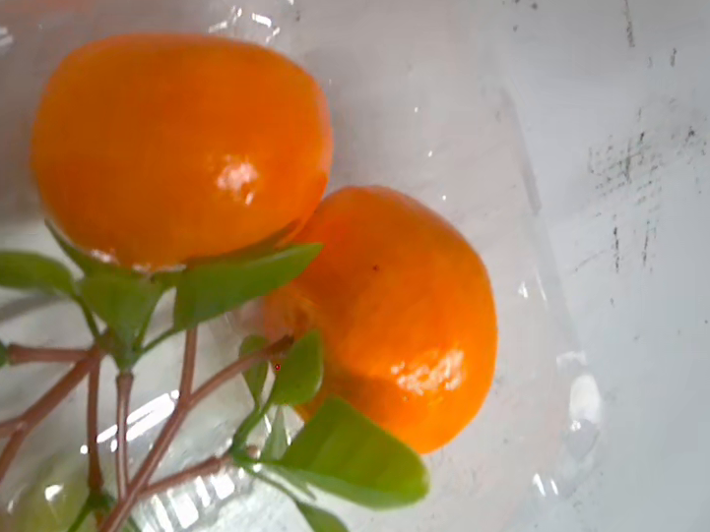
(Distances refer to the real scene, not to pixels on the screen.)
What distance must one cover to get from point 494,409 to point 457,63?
11.7 cm

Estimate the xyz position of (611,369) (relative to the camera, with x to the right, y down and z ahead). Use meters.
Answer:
(0.104, 0.039, 0.292)

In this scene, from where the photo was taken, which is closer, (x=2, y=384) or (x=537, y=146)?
(x=2, y=384)

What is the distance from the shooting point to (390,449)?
0.148 meters

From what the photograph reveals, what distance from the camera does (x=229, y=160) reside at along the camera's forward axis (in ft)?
0.393

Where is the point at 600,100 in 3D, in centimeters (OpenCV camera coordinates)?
(9.7, -6.3, 27.5)

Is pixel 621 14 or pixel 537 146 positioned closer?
pixel 537 146

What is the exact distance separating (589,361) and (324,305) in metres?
0.168

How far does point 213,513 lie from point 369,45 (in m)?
0.139

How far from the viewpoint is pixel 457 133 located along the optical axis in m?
0.231

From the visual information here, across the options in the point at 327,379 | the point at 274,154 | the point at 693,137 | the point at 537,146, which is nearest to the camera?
the point at 274,154

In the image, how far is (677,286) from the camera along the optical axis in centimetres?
31.6

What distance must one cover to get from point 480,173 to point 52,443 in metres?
0.159

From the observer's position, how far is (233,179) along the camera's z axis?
121 mm

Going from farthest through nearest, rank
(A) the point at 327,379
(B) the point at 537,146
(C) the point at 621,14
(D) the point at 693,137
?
(D) the point at 693,137 > (C) the point at 621,14 > (B) the point at 537,146 > (A) the point at 327,379

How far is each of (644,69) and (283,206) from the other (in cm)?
22.0

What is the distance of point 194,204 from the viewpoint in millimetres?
119

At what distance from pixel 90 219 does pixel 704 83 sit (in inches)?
11.65

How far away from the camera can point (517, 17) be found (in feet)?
0.801

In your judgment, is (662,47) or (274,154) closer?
(274,154)

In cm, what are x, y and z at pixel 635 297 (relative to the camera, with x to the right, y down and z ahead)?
(11.7, 1.1, 29.9)

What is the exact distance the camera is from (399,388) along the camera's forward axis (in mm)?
152

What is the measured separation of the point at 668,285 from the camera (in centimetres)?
31.2
